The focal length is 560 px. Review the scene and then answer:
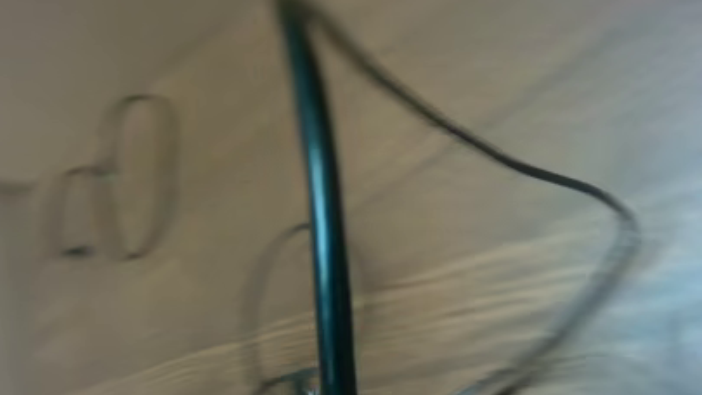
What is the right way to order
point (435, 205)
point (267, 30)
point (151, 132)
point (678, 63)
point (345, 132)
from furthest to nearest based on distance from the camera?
1. point (151, 132)
2. point (267, 30)
3. point (345, 132)
4. point (435, 205)
5. point (678, 63)

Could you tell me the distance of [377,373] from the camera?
0.486 m

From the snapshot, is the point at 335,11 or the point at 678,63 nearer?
the point at 678,63

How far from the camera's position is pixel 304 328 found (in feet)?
1.795

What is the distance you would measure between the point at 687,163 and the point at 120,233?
27.41 inches

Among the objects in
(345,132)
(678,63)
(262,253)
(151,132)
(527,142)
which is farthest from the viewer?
(151,132)

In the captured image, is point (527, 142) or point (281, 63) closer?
point (527, 142)

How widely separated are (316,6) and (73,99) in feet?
1.349

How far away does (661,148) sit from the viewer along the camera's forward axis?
36.5cm

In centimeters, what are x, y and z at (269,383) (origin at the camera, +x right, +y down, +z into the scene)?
(-8.3, 19.1, 56.8)

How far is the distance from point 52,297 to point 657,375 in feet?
2.896

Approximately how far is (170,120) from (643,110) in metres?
0.567

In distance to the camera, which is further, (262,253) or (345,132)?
(262,253)

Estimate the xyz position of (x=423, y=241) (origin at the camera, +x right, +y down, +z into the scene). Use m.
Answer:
(0.061, 0.037, 0.471)

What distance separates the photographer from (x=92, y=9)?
0.645 meters

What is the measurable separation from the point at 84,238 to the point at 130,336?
0.676ft

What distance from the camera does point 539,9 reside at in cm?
43.1

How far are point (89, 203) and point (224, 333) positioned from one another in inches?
14.98

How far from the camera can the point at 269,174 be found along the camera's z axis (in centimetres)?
60.6

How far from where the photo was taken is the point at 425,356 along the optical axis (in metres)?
0.457

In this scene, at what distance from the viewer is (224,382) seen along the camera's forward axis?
24.18 inches

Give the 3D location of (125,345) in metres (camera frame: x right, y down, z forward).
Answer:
(-0.303, 0.200, 0.751)

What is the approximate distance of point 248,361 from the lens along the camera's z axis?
1.939 feet
